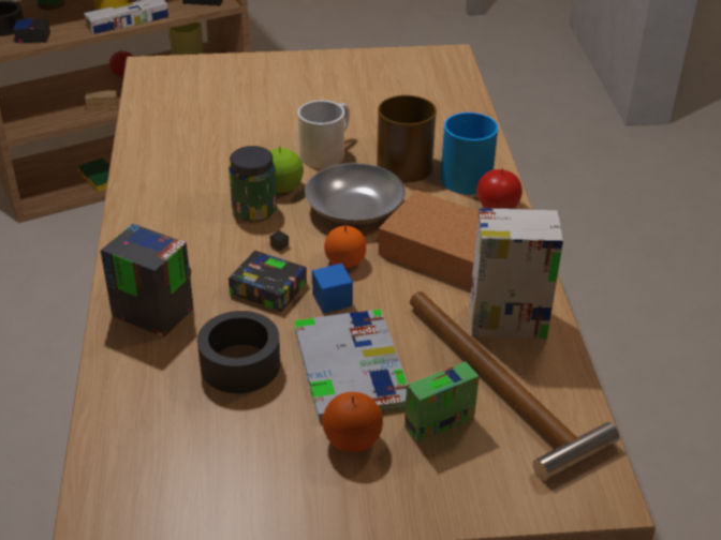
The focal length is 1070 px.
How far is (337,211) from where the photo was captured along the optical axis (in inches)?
64.31

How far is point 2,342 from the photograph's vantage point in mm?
2373

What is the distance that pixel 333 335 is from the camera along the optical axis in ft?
4.594

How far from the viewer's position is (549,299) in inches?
54.21

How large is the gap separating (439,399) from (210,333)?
0.309 meters

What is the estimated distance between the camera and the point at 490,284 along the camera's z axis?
136.5 cm

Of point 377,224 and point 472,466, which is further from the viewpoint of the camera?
point 377,224

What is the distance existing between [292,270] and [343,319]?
4.39 inches

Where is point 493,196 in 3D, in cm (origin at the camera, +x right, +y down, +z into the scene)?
(19.8, -11.0, 160.3)

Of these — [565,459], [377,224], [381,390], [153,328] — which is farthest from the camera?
[377,224]

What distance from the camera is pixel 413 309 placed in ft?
4.804

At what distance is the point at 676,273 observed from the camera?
8.513 feet

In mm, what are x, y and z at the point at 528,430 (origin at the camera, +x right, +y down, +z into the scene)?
(202, 193, 1293)

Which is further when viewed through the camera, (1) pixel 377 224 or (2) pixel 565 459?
(1) pixel 377 224

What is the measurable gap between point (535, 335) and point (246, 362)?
38.8 cm

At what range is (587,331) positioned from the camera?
2.427 m

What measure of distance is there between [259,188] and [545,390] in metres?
0.522

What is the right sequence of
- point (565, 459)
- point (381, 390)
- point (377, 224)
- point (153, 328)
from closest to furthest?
point (565, 459), point (381, 390), point (153, 328), point (377, 224)

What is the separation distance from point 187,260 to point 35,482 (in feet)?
2.893

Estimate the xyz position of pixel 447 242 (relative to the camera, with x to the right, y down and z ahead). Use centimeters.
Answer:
(12.2, -3.8, 150.3)

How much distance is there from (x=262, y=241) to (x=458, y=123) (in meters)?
0.370

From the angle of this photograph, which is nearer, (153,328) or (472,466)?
(472,466)

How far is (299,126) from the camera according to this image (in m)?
1.710
